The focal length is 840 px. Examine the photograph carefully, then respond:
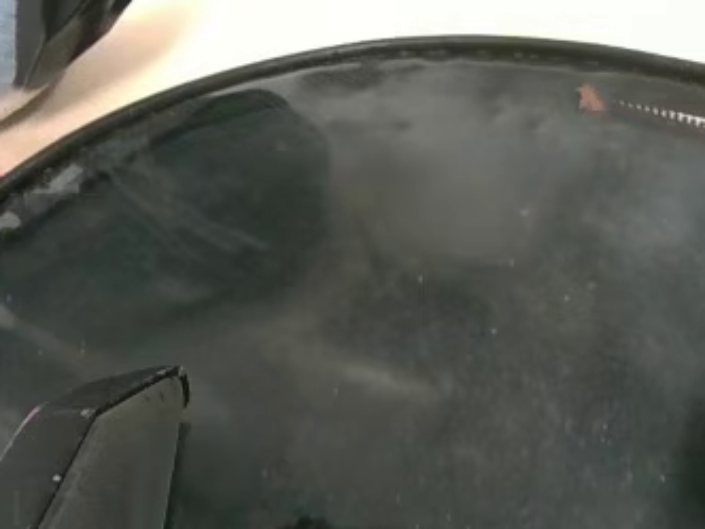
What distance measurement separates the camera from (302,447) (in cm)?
10.5

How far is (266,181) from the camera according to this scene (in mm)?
144

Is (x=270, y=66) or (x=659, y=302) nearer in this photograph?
(x=659, y=302)

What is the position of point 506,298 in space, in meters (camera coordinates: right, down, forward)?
(0.023, 0.005, 0.121)

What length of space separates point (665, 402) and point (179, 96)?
0.103 m

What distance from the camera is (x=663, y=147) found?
14.2cm

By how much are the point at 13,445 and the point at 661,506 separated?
0.071 metres

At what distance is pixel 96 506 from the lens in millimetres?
71

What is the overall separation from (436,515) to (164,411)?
3.4cm

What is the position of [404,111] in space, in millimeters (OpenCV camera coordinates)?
(10, -28, 155)

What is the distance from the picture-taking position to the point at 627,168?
13.9cm

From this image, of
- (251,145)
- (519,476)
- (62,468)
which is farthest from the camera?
(251,145)

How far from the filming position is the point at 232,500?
10.0 centimetres

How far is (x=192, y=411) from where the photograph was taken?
0.362 ft

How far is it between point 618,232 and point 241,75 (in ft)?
0.258

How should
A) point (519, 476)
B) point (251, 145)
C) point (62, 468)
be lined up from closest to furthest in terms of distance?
1. point (62, 468)
2. point (519, 476)
3. point (251, 145)

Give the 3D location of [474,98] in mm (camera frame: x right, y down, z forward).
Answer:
(23, -31, 157)

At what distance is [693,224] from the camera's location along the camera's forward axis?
0.419ft

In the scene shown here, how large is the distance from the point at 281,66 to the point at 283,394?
3.10 inches

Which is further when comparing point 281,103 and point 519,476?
point 281,103

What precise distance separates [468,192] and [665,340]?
0.136 ft

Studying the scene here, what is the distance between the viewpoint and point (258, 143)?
5.95 inches

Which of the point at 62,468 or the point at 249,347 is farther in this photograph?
the point at 249,347
